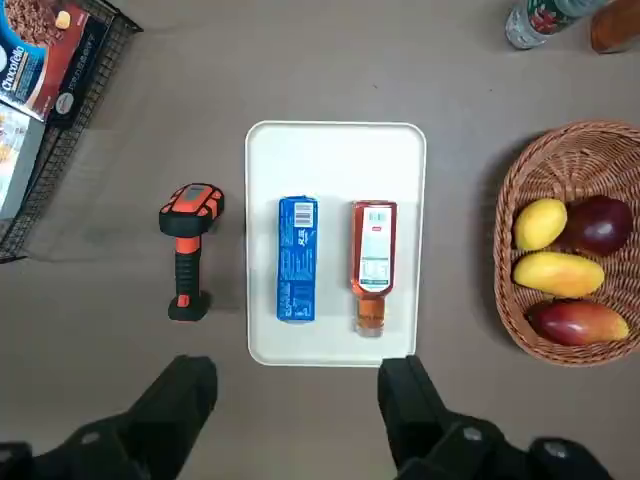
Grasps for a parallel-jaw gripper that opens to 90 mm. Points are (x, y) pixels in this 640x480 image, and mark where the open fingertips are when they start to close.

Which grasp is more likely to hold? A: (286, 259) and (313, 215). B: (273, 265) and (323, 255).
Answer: B

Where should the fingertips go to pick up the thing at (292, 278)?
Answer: [[274, 256], [324, 258]]

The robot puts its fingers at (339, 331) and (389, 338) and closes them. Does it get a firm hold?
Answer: No

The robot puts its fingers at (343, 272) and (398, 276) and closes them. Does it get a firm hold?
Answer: Yes

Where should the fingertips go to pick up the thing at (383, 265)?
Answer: [[343, 273], [397, 275]]

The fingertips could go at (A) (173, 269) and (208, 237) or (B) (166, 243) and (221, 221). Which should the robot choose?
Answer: B

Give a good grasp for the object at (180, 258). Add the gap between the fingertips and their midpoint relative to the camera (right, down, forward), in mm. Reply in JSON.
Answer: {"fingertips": [[165, 252], [215, 254]], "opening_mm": 70, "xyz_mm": [-185, 14, 540]}

